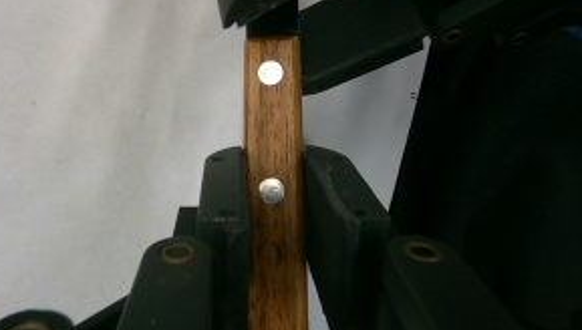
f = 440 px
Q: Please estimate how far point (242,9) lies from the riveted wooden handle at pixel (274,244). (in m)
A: 0.045
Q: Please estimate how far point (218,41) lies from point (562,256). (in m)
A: 0.171
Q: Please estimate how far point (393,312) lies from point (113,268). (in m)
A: 0.118
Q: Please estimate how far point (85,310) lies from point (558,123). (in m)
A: 0.212
